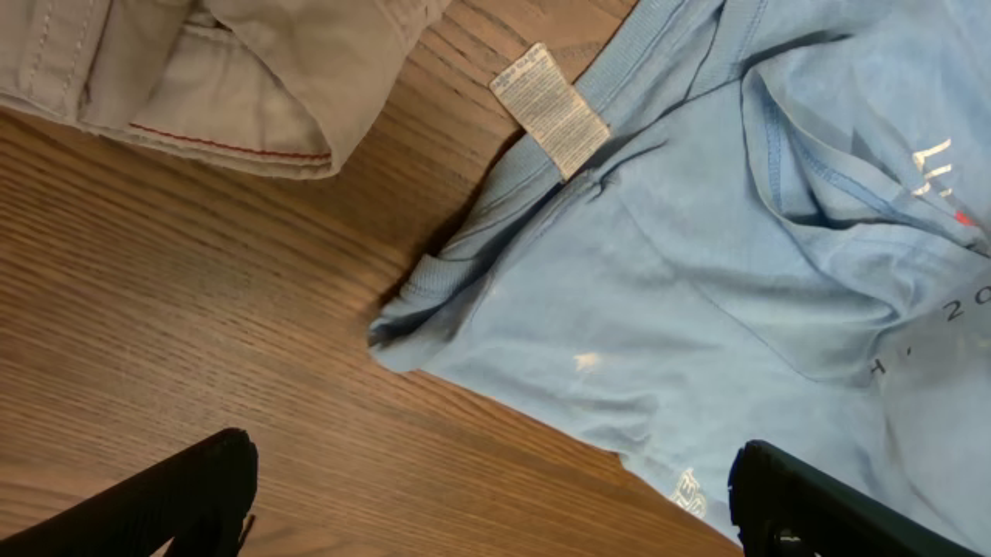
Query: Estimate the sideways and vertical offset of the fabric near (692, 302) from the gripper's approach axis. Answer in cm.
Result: The gripper should go 10 cm to the right and 5 cm down.
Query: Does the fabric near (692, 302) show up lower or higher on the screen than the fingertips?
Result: The fabric near (692, 302) is higher in the shot.
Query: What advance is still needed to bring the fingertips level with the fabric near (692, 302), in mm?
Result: 148 mm more.
